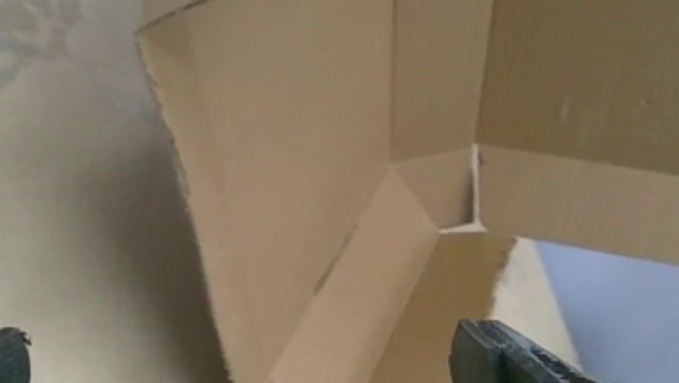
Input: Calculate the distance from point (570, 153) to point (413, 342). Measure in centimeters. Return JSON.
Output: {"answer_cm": 15.1}
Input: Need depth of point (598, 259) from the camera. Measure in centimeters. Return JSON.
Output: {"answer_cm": 83.0}
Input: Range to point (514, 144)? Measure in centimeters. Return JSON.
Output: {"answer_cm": 48.9}
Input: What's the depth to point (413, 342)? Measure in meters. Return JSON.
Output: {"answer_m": 0.470}
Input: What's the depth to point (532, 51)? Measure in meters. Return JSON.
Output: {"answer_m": 0.443}
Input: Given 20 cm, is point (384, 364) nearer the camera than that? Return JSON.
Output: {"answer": false}
